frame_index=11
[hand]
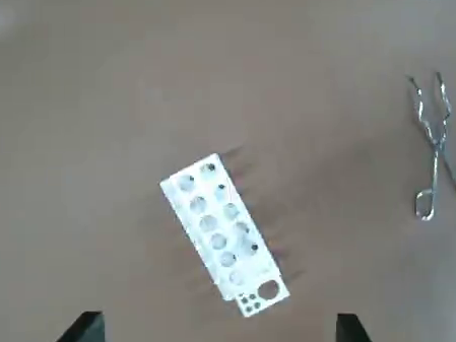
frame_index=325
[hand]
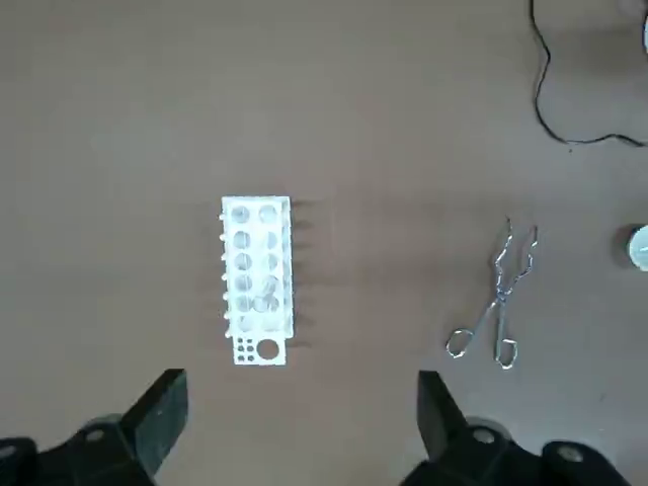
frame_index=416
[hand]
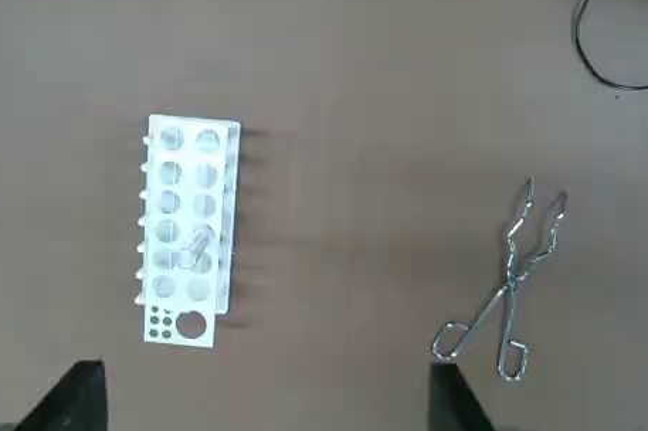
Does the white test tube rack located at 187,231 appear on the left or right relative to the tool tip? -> left
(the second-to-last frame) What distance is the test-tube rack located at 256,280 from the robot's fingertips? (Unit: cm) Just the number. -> 36.2
